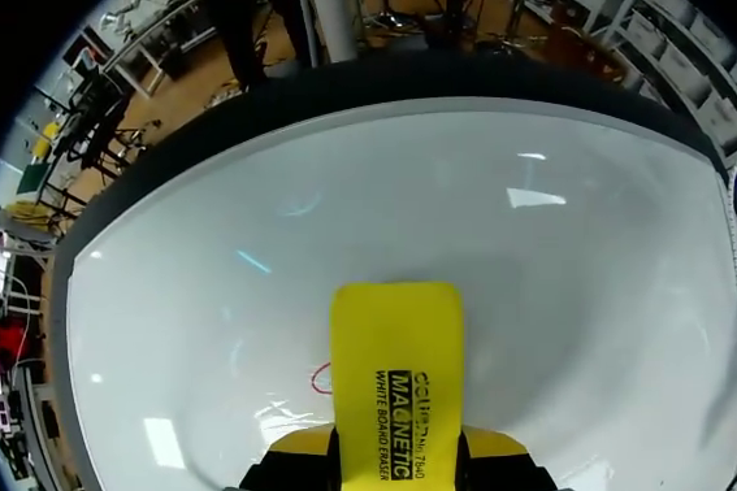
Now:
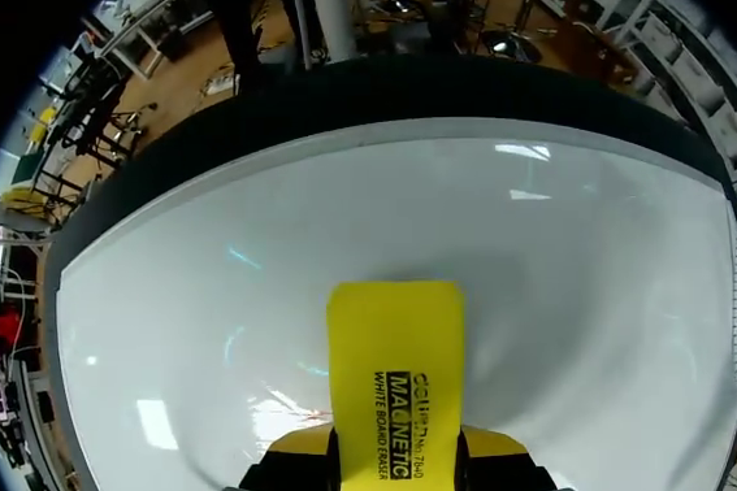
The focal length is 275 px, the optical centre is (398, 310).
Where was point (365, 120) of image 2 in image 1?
[373, 101]
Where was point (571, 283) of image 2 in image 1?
[581, 237]
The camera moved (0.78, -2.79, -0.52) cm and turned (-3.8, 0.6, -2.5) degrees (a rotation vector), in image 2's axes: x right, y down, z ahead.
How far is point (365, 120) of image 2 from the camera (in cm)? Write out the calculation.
Match in image 1: (373, 101)
Lens distortion: too large to triangulate
Estimated depth ≈ 12.5 cm
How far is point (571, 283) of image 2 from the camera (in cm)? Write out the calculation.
Match in image 1: (581, 237)
Lens distortion: too large to triangulate
Estimated depth ≈ 12.1 cm
